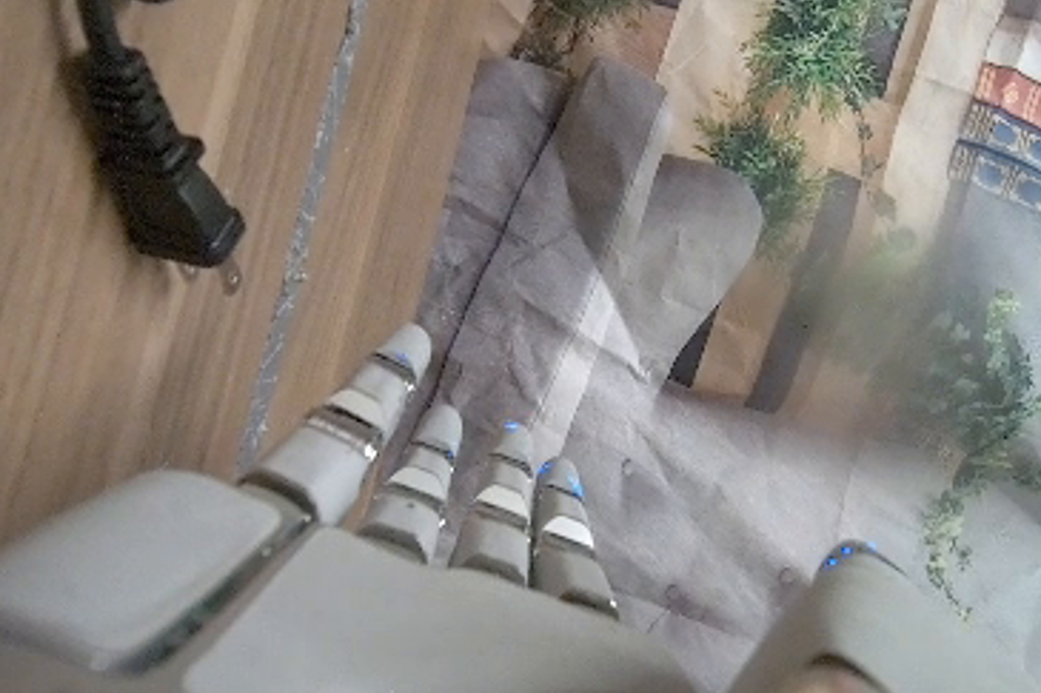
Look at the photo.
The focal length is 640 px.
Q1. is the plug thinner than 2 inches across
Return a boolean.
A1. true

